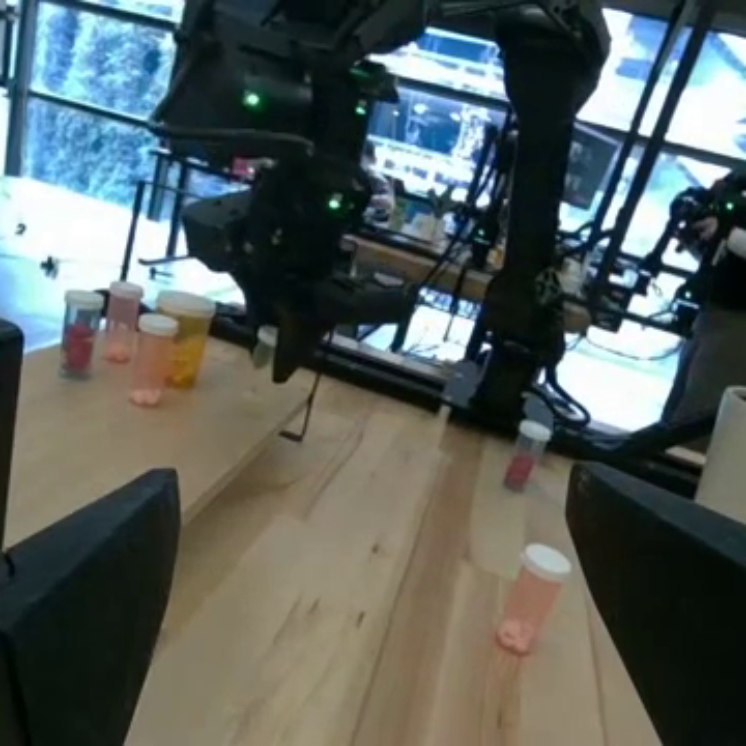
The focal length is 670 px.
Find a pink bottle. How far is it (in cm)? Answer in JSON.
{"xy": [546, 568], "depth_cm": 38.2}
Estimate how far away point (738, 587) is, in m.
0.069
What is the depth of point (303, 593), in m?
0.396
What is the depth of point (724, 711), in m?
0.072
